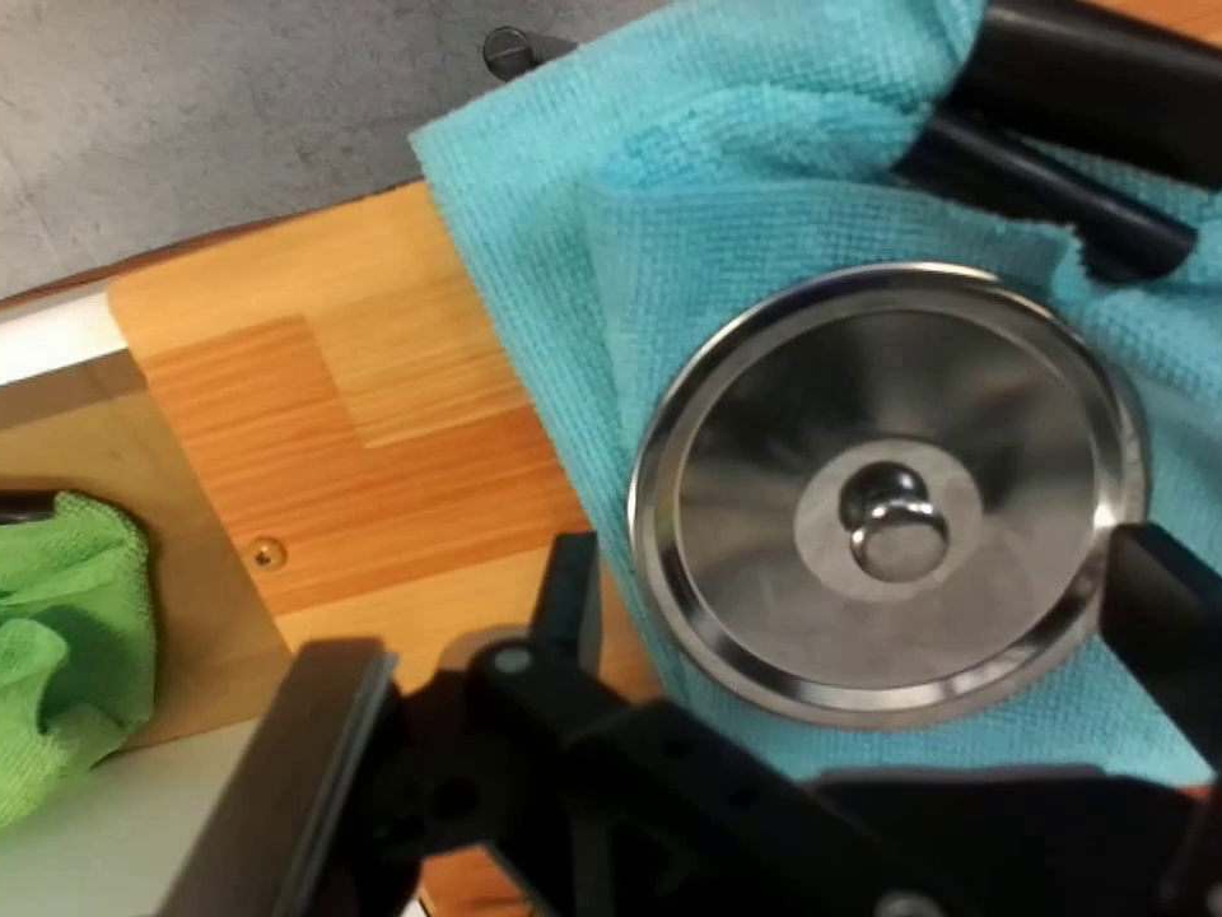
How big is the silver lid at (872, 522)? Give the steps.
Actual size ≈ 8.8 cm
Edge pixels: (786, 713), (985, 274)
Apparent size = sqrt((985 - 786)^2 + (713 - 274)^2) = 482 px
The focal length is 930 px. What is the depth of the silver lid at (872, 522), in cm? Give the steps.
Distance = focal length * actual size / apparent size = 930 * 8.8 / 482 = 17.0 cm
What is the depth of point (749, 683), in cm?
17.6
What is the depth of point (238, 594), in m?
0.319
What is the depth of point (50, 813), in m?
0.323
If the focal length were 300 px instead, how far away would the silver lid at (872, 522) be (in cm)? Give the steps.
Distance = focal length * actual size / apparent size = 300 * 8.8 / 482 = 5.5 cm
